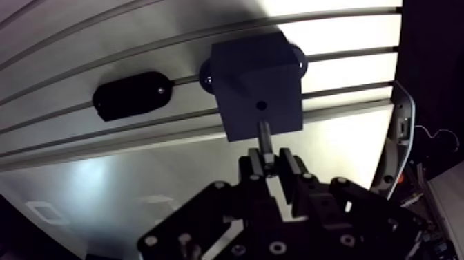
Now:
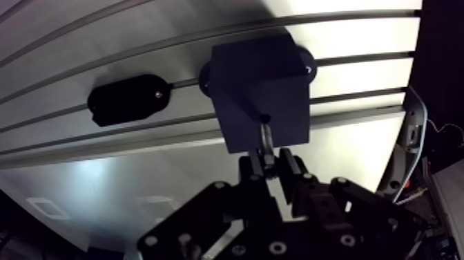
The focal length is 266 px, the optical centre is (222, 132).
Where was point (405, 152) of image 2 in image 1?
[396, 145]
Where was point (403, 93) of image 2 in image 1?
[390, 87]
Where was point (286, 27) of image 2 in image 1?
[278, 25]
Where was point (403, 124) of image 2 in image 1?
[392, 116]
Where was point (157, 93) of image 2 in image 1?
[160, 89]
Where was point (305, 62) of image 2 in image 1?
[298, 57]
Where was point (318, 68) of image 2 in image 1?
[309, 64]
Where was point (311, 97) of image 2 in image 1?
[303, 91]
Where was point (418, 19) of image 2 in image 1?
[400, 15]
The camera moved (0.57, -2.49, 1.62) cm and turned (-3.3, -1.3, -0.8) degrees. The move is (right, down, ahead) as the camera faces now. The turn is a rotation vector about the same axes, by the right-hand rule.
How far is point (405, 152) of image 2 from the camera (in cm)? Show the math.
In image 1: (396, 145)
Lens distortion: too large to triangulate
Depth by eye ≈ 32.7 cm
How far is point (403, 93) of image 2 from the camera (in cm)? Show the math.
In image 1: (390, 87)
Lens distortion: too large to triangulate
Depth by eye ≈ 26.6 cm
